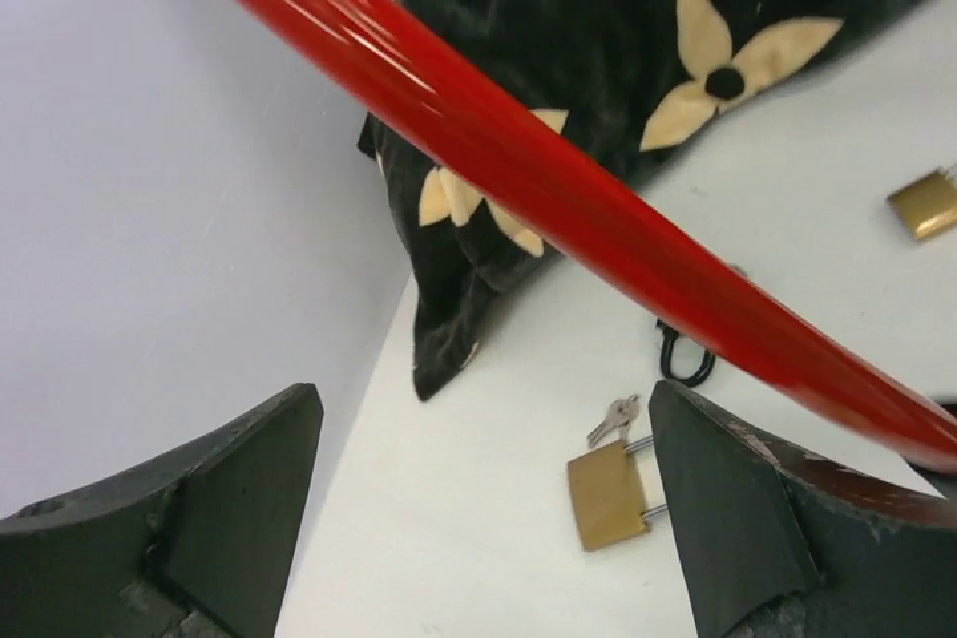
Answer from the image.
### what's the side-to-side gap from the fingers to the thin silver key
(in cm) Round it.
Right: 10 cm

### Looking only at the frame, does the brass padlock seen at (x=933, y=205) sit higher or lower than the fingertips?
Higher

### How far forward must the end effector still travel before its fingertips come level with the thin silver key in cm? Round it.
Approximately 14 cm

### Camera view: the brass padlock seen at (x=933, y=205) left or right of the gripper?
Right

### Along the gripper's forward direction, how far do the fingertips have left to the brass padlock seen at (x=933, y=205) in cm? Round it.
Approximately 18 cm

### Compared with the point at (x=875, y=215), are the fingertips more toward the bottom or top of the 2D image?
Bottom

